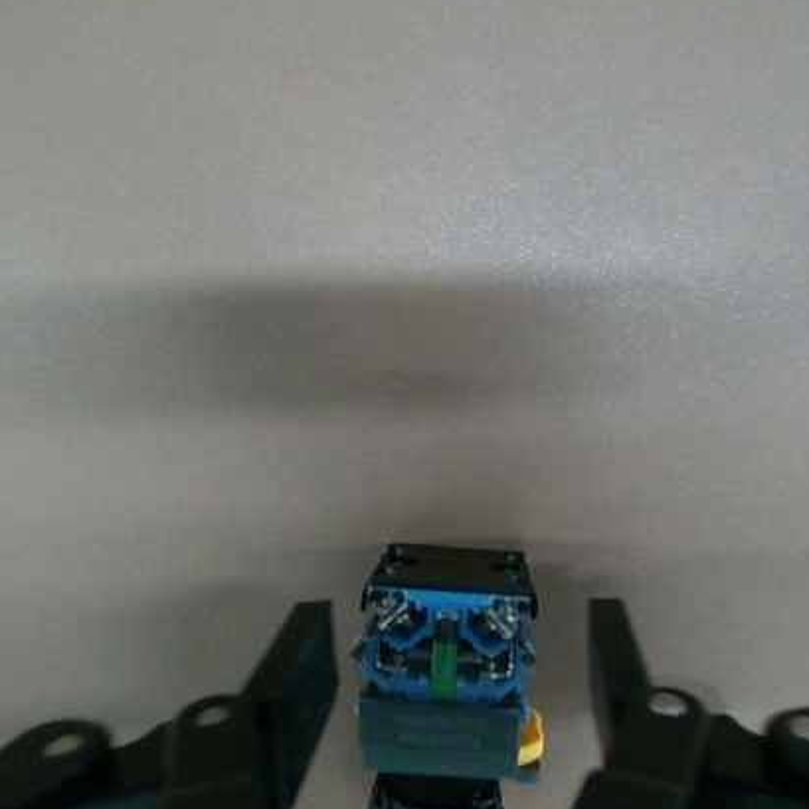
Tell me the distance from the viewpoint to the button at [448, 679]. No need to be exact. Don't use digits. fifteen centimetres
